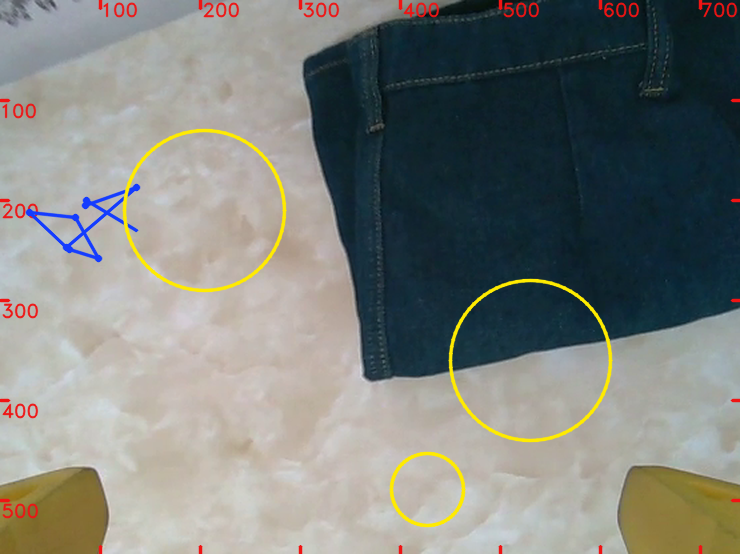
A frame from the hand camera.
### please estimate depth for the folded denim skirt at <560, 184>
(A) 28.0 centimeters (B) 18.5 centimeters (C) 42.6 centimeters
(A) 28.0 centimeters

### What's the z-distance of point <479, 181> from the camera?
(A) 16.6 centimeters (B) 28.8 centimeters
(B) 28.8 centimeters

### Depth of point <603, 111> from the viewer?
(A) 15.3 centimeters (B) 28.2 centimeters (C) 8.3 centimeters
(B) 28.2 centimeters

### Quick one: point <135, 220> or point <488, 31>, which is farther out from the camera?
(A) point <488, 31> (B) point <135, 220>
(B) point <135, 220>

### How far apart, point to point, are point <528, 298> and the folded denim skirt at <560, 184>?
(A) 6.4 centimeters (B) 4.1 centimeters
(A) 6.4 centimeters

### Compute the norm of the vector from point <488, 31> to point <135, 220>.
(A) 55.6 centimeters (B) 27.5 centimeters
(B) 27.5 centimeters

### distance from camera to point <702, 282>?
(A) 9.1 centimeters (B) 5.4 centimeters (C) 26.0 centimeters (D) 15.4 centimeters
(C) 26.0 centimeters

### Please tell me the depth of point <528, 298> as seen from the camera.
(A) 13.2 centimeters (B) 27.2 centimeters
(B) 27.2 centimeters

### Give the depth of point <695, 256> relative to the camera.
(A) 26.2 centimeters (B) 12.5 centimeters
(A) 26.2 centimeters

